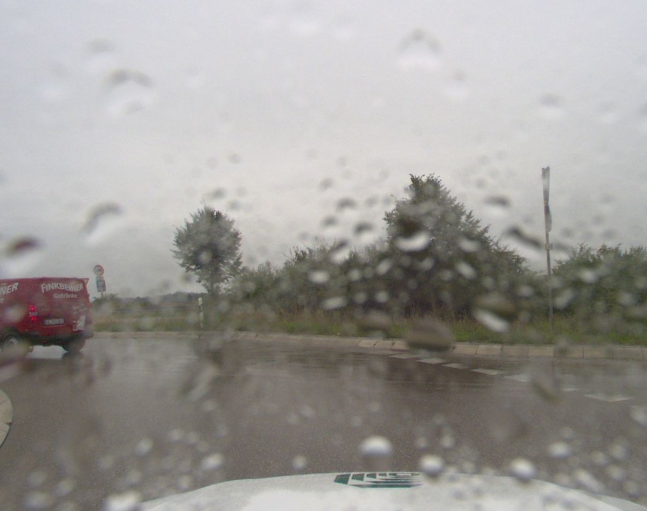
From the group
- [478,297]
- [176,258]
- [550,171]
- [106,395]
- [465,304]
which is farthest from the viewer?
[176,258]

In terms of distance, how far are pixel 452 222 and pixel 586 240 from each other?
808 cm

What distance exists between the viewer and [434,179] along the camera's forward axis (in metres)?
19.9

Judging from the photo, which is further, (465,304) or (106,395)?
(465,304)

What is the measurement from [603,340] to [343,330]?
6.34 m

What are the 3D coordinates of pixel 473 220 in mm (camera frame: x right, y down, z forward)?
(5779, -1302, 19411)

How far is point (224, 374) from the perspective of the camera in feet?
30.6

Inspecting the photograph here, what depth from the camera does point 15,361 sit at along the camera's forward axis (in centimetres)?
1267

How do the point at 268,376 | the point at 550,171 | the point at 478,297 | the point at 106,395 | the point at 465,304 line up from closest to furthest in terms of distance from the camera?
the point at 106,395 < the point at 268,376 < the point at 550,171 < the point at 478,297 < the point at 465,304

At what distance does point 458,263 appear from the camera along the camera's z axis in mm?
17851

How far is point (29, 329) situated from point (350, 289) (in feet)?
41.7

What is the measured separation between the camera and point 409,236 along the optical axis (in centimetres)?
1798

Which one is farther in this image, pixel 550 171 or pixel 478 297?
pixel 478 297

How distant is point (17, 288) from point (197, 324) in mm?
6428

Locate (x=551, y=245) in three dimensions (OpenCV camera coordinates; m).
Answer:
(5.04, -0.22, 11.06)

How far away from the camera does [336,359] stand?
67.0 ft

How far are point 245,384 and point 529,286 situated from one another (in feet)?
48.9

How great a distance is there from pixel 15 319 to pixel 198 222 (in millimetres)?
15532

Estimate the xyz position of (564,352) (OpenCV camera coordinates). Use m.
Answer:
(4.63, 1.83, 9.51)

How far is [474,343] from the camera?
10841 mm

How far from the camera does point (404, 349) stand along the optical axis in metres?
11.2

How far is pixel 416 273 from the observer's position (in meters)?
19.7
